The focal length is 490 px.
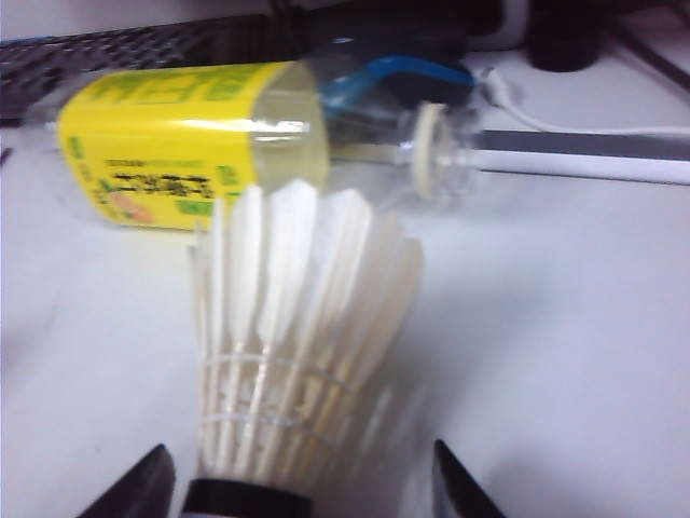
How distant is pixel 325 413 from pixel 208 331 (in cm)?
3.0

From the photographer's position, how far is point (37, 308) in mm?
189

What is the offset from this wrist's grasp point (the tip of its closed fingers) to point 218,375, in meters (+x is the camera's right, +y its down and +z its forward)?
(-0.018, -0.014, 0.002)

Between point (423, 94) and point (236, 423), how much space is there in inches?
6.95

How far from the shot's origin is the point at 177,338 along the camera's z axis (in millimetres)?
164

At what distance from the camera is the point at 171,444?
0.441 feet

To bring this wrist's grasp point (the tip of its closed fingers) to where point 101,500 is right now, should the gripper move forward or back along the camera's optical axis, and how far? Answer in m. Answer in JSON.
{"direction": "back", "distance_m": 0.019}

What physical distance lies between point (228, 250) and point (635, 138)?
16.6cm

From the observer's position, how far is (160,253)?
0.20 m

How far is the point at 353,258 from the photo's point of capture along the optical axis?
107 mm

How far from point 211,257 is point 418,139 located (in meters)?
0.08

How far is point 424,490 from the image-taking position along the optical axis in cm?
11.4

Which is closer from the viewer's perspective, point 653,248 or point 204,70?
point 653,248

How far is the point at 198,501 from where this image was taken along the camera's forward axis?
8.7 cm

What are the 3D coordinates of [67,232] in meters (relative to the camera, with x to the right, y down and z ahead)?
(-0.131, -0.011, 0.227)

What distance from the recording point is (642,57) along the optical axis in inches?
9.57

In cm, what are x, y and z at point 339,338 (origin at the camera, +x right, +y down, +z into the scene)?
(-0.3, 1.7, 10.3)

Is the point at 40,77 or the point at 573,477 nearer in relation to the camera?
the point at 573,477

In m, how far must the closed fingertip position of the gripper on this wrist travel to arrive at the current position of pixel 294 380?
0.01

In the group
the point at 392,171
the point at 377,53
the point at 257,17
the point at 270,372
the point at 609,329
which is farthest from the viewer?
the point at 257,17

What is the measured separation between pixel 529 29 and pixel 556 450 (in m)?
0.24

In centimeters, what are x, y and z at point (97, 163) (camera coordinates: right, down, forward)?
(-9.5, -3.5, 18.5)

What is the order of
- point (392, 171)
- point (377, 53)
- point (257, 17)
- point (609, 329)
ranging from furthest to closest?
point (257, 17)
point (377, 53)
point (392, 171)
point (609, 329)

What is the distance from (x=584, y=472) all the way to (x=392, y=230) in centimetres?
7.0

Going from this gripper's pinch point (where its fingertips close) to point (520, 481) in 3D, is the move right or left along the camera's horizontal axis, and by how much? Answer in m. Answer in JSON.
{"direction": "right", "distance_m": 0.047}

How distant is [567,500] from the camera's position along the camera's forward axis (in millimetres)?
107

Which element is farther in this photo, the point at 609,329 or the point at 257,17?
the point at 257,17
